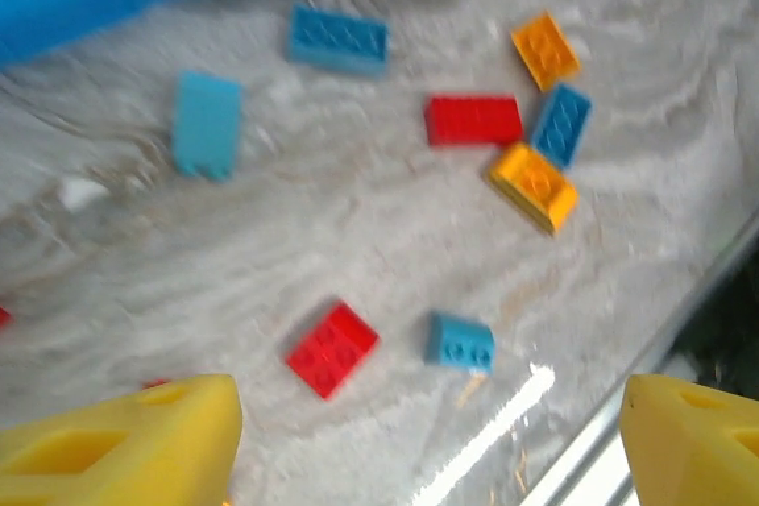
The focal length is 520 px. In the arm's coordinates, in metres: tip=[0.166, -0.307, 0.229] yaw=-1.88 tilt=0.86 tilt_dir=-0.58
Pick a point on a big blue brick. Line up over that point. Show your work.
Big blue brick: at (461, 343)
Going straight down, the gripper lands at: (315, 409)
Offset right in the picture ~ 0.075 m
Offset up in the picture ~ 0.035 m
Picture right, in the arm's axes = (cos(yaw), sin(yaw)) = (cos(-1.88), sin(-1.88)) = (-0.304, -0.953)
Picture up, in the arm's axes = (-sin(yaw), cos(yaw)) = (0.953, -0.304)
Move = offset right * picture right + offset up * picture up = 0.075 * (-0.304, -0.953) + 0.035 * (0.953, -0.304) = (0.011, -0.082) m
Target = tip + move = (0.166, -0.307) + (0.011, -0.082) = (0.177, -0.389) m
Length of the move = sqrt(0.011**2 + (-0.082)**2) = 0.083 m
Lined up to begin with (within 0.02 m)? 0.083 >= 0.02, so no
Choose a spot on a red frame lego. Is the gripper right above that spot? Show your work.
Red frame lego: at (459, 119)
Going straight down, the gripper lands at: (315, 409)
Offset right in the picture ~ 0.078 m
Offset up in the picture ~ 0.181 m
Picture right, in the arm's axes = (cos(yaw), sin(yaw)) = (cos(-1.88), sin(-1.88)) = (-0.304, -0.953)
Picture up, in the arm's axes = (-sin(yaw), cos(yaw)) = (0.953, -0.304)
Move = offset right * picture right + offset up * picture up = 0.078 * (-0.304, -0.953) + 0.181 * (0.953, -0.304) = (0.149, -0.129) m
Target = tip + move = (0.166, -0.307) + (0.149, -0.129) = (0.315, -0.436) m
Length of the move = sqrt(0.149**2 + (-0.129)**2) = 0.197 m
Lined up (within 0.02 m)? 0.197 >= 0.02, so no
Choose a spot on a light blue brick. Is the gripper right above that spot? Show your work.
Light blue brick: at (207, 123)
Going straight down, the gripper lands at: (315, 409)
Offset right in the picture ~ -0.073 m
Offset up in the picture ~ 0.145 m
Picture right, in the arm's axes = (cos(yaw), sin(yaw)) = (cos(-1.88), sin(-1.88)) = (-0.304, -0.953)
Picture up, in the arm's axes = (-sin(yaw), cos(yaw)) = (0.953, -0.304)
Move = offset right * picture right + offset up * picture up = -0.073 * (-0.304, -0.953) + 0.145 * (0.953, -0.304) = (0.160, 0.025) m
Target = tip + move = (0.166, -0.307) + (0.160, 0.025) = (0.326, -0.282) m
Length of the move = sqrt(0.160**2 + 0.025**2) = 0.162 m
Lined up (within 0.02 m)? 0.162 >= 0.02, so no
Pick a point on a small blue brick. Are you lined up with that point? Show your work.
Small blue brick: at (327, 40)
Going straight down, the gripper lands at: (315, 409)
Offset right in the picture ~ -0.013 m (measured parallel to the ground, though from here the point appears right of the landing spot)
Offset up in the picture ~ 0.224 m
Picture right, in the arm's axes = (cos(yaw), sin(yaw)) = (cos(-1.88), sin(-1.88)) = (-0.304, -0.953)
Picture up, in the arm's axes = (-sin(yaw), cos(yaw)) = (0.953, -0.304)
Move = offset right * picture right + offset up * picture up = -0.013 * (-0.304, -0.953) + 0.224 * (0.953, -0.304) = (0.217, -0.056) m
Target = tip + move = (0.166, -0.307) + (0.217, -0.056) = (0.383, -0.363) m
Length of the move = sqrt(0.217**2 + (-0.056)**2) = 0.224 m
Lined up (within 0.02 m)? 0.224 >= 0.02, so no
